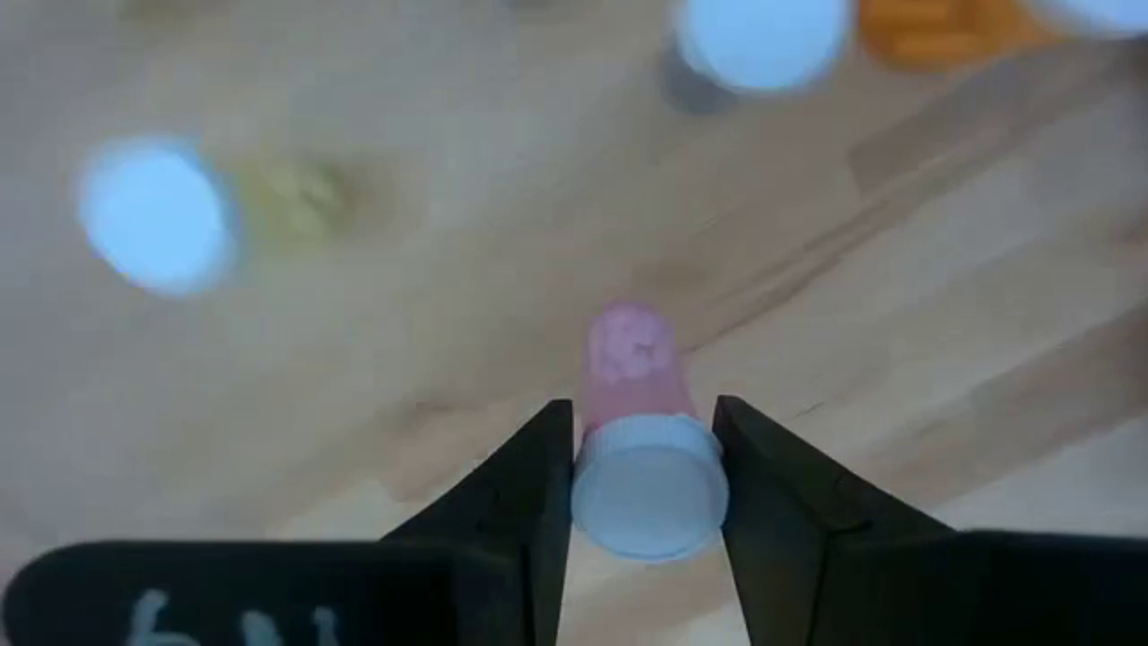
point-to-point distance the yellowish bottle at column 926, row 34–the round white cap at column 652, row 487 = 0.143 m
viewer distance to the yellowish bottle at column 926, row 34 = 0.151 m
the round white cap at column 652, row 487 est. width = 0.023 m
